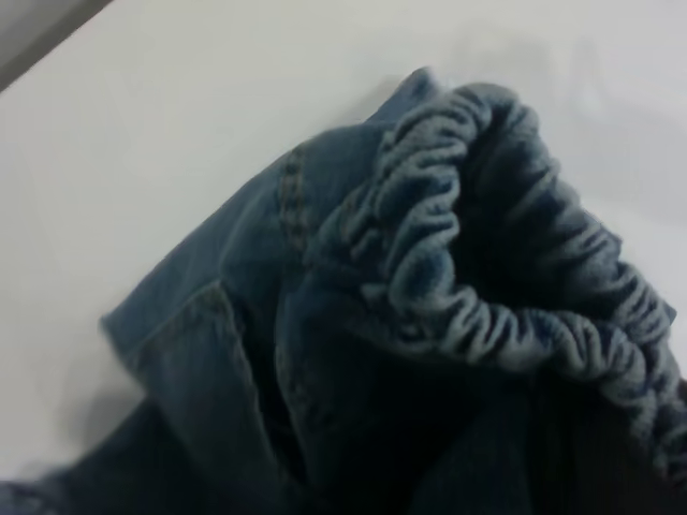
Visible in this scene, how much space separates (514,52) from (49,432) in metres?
0.347

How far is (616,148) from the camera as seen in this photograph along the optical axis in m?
0.425

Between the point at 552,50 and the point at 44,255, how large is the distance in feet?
1.087

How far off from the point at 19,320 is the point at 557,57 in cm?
35.5

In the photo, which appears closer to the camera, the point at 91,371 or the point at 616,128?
the point at 91,371

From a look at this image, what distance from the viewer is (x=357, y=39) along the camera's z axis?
0.410 m

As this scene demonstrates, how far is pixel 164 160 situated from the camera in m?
0.356

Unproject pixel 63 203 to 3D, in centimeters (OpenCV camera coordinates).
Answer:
(-14.6, -3.1, 33.7)

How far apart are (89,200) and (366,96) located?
16.9cm

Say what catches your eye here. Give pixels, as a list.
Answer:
- thick ruched waistband (472, 268)

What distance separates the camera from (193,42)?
386 millimetres

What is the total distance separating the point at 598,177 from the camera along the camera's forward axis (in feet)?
1.358

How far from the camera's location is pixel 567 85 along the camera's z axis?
17.01 inches

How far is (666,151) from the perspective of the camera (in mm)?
433

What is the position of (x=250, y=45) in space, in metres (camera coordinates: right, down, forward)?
(-0.060, -0.131, 0.393)

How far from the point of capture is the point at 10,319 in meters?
0.311
